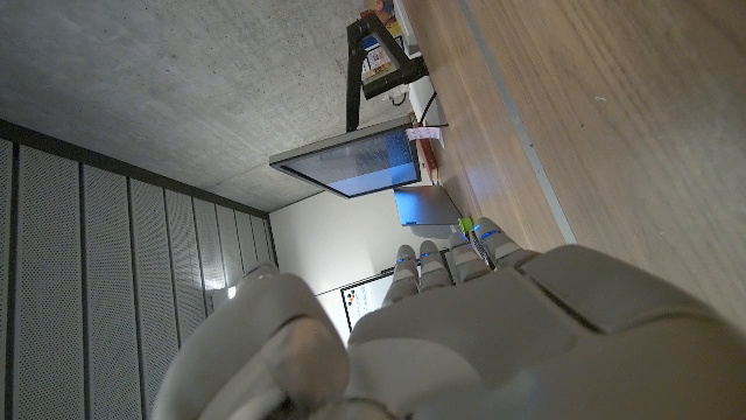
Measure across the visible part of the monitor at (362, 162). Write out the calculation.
Physical size ≈ 35.2 cm
Endpoints: (302, 179), (415, 148)
Size in pixels = sqrt((415 - 302)^2 + (179 - 148)^2) = 117 px
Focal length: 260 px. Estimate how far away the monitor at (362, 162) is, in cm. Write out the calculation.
Distance = focal length * physical size / size in pixels = 260 * 35.2 / 117 = 78.2 cm
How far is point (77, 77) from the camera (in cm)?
101.0
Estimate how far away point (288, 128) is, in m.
1.61
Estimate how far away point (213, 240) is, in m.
1.90
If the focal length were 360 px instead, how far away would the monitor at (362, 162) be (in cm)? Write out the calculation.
Distance = focal length * physical size / size in pixels = 360 * 35.2 / 117 = 108.3 cm
